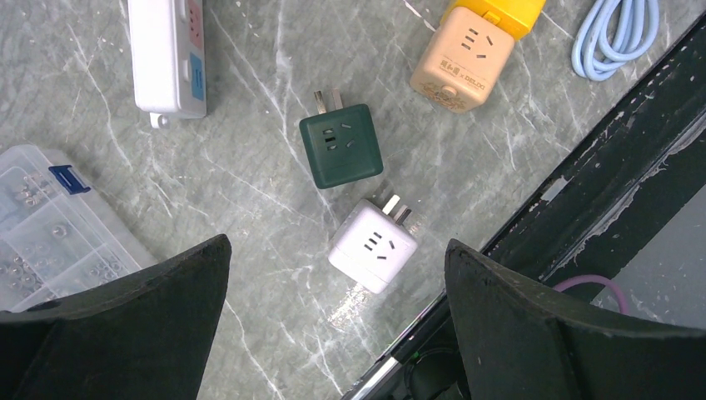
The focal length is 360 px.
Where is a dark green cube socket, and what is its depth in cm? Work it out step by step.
Location: (341, 146)
Endpoints: (332, 110), (351, 181)
Size in the image = √((351 − 332)² + (181 − 110)²) = 73 px
Physical size ≈ 5.7 cm
Distance from the camera = focal length × physical size / size in the image = 360 × 5.7 / 73 = 28.1 cm
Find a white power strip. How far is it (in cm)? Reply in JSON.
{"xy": [165, 20], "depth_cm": 24.2}
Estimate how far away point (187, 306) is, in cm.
10.9
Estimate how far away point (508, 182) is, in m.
0.35
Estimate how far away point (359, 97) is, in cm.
33.1
